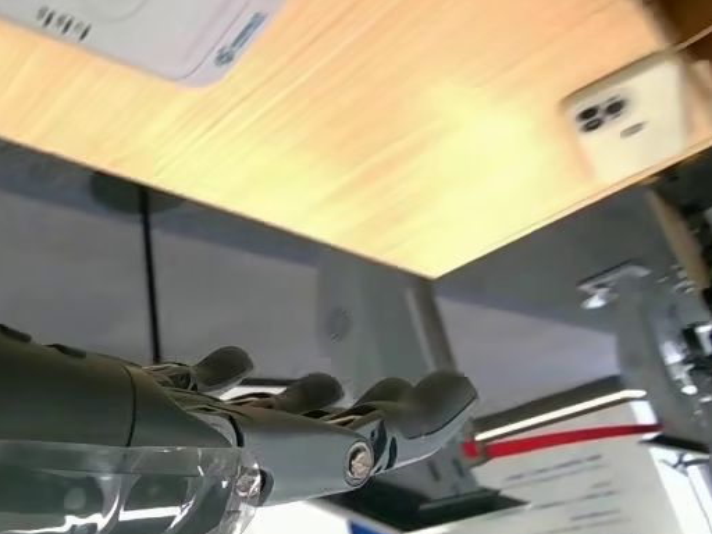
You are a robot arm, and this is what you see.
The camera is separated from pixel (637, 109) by 46.5 cm.
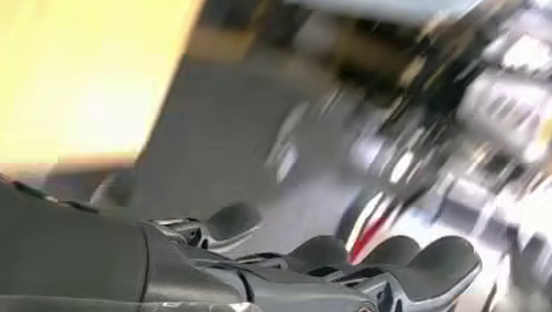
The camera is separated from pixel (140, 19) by 64.3 cm.
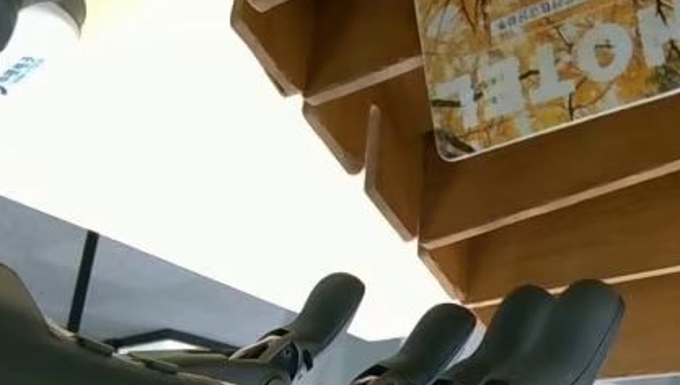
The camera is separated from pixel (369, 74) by 15.9 cm.
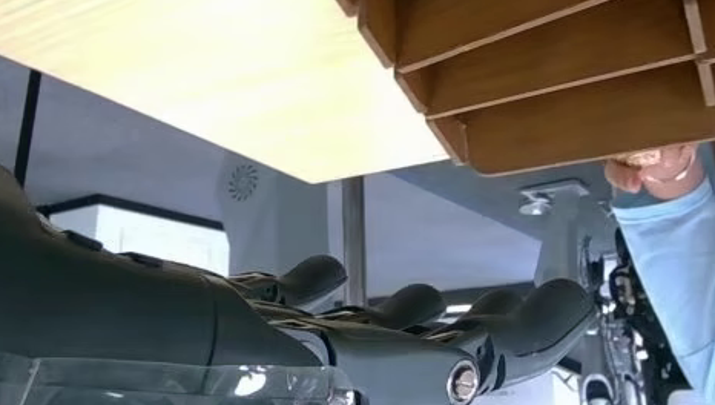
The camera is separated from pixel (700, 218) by 77.7 cm.
